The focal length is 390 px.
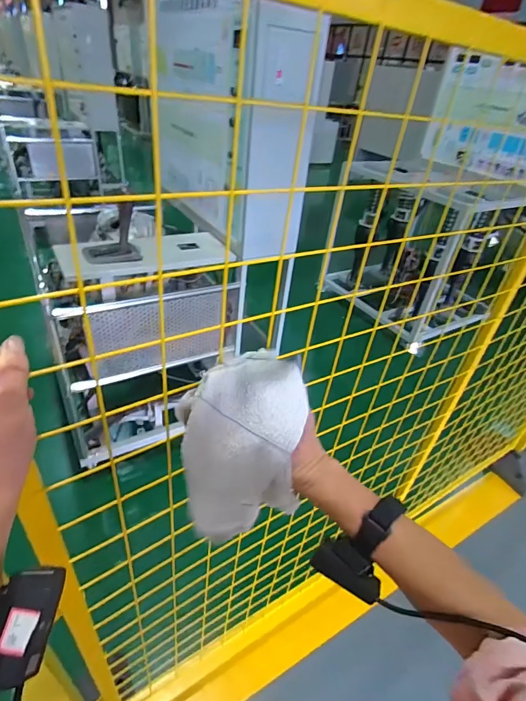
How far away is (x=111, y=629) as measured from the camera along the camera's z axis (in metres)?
0.653

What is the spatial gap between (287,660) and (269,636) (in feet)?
0.303

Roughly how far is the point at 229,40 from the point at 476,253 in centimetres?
202.8

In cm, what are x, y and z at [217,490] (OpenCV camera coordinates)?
(-5.2, 16.2, 45.0)

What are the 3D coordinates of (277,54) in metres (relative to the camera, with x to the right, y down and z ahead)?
(0.038, -0.803, 1.054)

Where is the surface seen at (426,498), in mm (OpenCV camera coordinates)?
(574, 520, 1366)

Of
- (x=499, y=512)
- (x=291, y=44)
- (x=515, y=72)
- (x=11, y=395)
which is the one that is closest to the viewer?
(x=11, y=395)

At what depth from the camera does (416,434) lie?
985 mm

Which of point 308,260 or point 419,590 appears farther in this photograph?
point 308,260

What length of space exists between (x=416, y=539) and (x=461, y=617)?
68mm

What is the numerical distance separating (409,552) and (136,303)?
1168 mm

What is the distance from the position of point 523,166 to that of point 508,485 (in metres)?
1.841

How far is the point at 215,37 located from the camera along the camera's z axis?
119.3 centimetres

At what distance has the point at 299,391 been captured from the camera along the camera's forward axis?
433mm

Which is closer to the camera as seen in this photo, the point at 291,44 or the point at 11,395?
the point at 11,395

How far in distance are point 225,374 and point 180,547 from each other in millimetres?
364

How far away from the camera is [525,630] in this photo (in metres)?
0.307

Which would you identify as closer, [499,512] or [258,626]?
[258,626]

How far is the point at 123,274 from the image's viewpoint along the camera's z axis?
4.249 feet

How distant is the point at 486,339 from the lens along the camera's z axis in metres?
0.860

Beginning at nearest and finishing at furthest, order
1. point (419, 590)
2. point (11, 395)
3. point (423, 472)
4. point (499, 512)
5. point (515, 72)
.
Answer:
1. point (11, 395)
2. point (419, 590)
3. point (423, 472)
4. point (499, 512)
5. point (515, 72)

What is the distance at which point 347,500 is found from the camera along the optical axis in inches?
15.96

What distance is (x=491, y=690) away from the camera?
282 millimetres
